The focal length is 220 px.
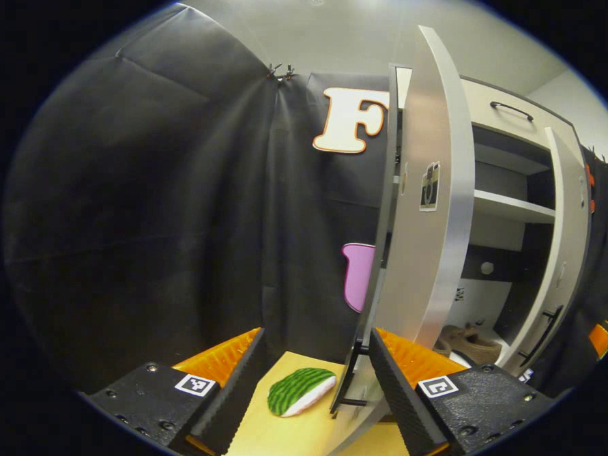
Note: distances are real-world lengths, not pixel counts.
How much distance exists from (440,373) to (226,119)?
0.653 m

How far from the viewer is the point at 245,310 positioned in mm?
632

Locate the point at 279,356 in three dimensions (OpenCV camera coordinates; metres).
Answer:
(-0.118, 0.628, 0.789)

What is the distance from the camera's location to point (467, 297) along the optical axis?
1.727 feet

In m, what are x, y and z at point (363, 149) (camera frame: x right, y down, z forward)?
(0.181, -0.279, 0.625)

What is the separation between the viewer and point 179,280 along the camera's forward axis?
1.363 ft

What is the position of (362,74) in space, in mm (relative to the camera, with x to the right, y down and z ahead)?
(207, -683, 629)

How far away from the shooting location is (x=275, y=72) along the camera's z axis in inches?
28.76

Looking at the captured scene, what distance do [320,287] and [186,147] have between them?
2.042ft

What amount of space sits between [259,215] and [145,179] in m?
0.410

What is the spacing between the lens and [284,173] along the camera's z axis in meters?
0.717

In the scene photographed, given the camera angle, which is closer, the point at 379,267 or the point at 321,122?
the point at 379,267

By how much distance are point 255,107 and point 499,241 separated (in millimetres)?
936

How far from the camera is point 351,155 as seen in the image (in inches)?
25.20

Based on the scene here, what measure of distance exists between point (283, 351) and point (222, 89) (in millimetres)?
1091

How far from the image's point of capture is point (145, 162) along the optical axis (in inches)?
12.31

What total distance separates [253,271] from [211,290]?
0.185 m

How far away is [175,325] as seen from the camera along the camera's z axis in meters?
0.387

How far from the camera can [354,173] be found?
2.114 feet

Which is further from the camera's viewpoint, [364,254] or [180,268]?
[364,254]

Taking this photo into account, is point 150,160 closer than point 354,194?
Yes
